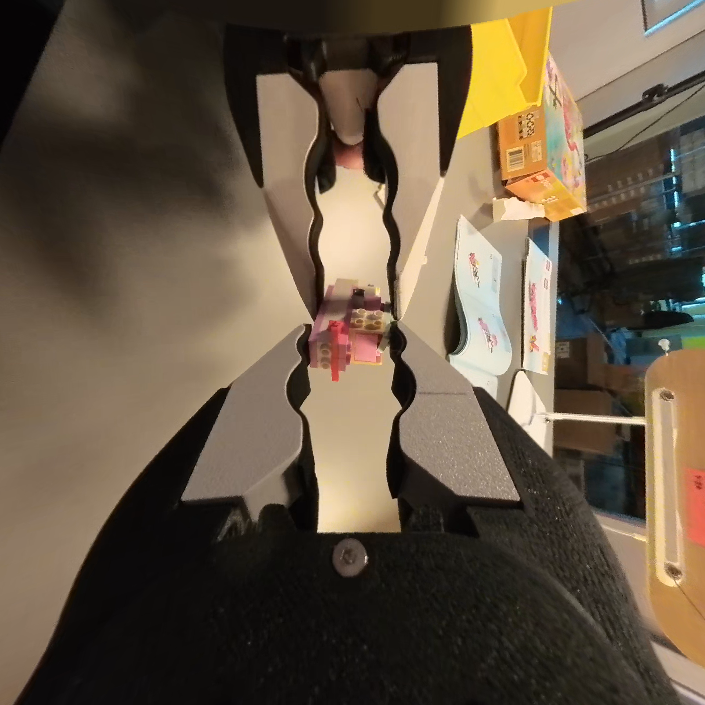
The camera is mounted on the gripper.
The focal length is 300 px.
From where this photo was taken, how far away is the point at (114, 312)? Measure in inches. About 5.9 in from the camera.
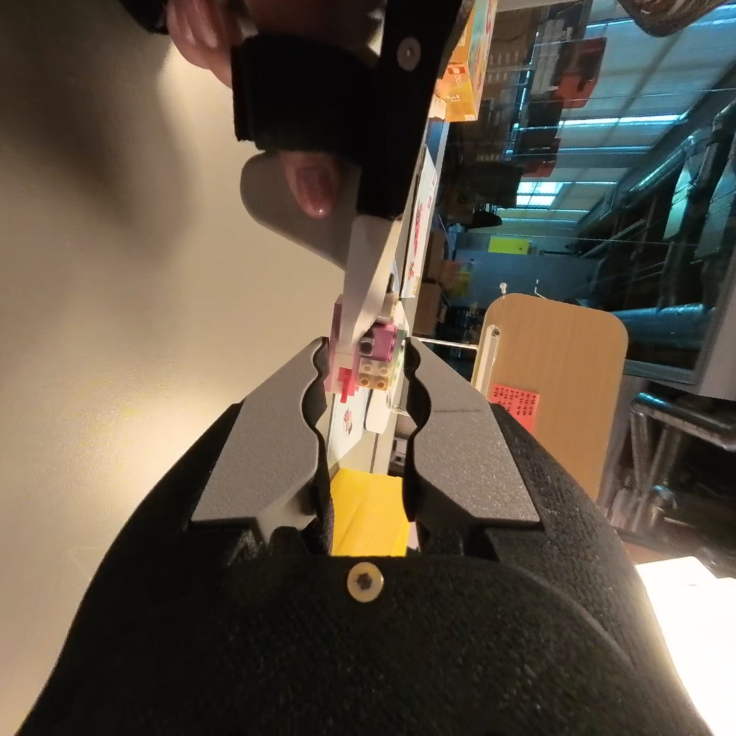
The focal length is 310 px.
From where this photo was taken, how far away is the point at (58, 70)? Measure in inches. About 3.7 in from the camera.
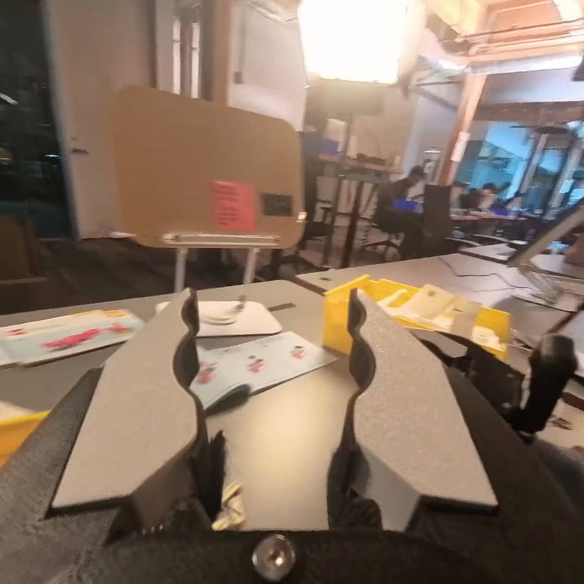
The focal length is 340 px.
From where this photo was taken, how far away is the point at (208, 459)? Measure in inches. About 13.0 in from the camera.
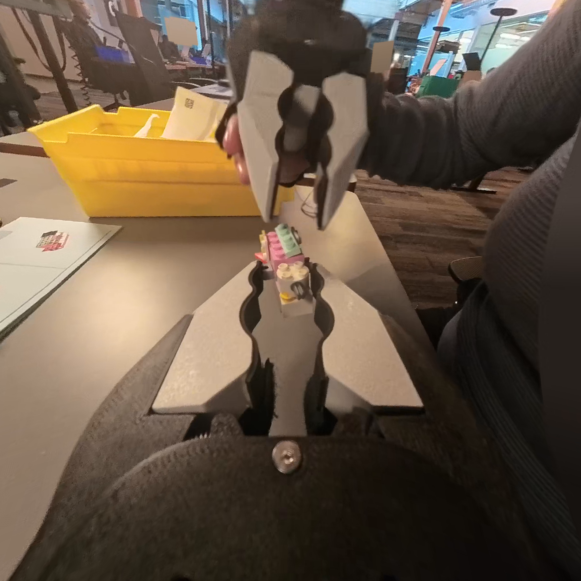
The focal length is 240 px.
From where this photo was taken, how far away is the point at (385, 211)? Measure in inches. About 87.0 in from the camera.
